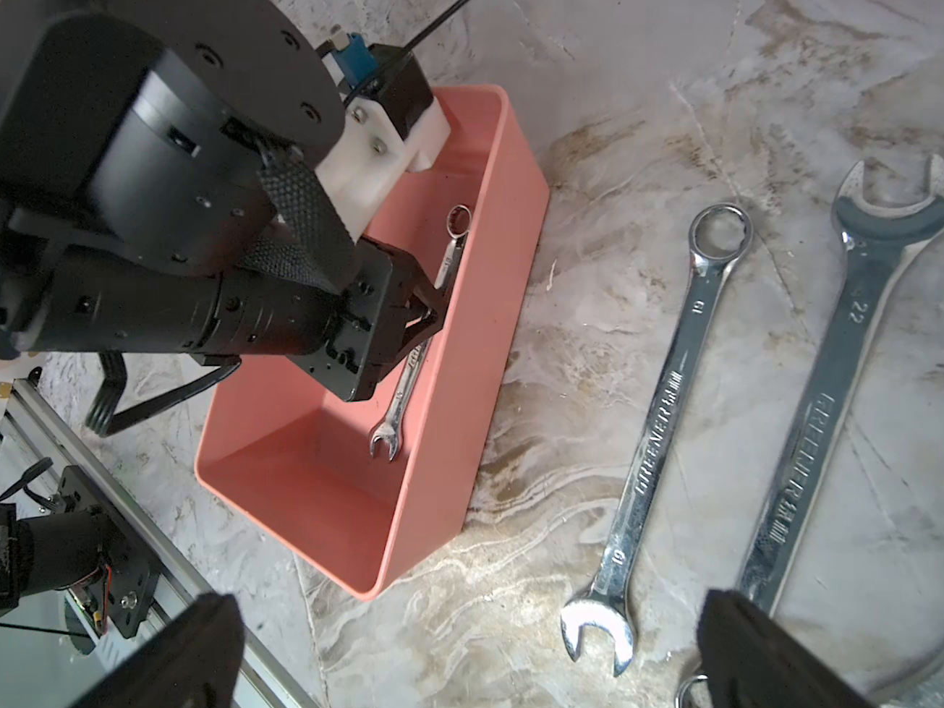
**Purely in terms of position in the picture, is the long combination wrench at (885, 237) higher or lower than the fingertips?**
higher

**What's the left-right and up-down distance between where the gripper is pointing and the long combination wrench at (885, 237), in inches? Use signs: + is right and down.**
(7.0, -1.2)

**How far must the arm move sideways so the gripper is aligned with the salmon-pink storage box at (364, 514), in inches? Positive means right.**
-2.8

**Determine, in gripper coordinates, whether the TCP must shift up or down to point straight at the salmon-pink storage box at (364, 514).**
down

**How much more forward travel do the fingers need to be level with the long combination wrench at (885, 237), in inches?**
5.7

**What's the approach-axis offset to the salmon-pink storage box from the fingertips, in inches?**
6.6

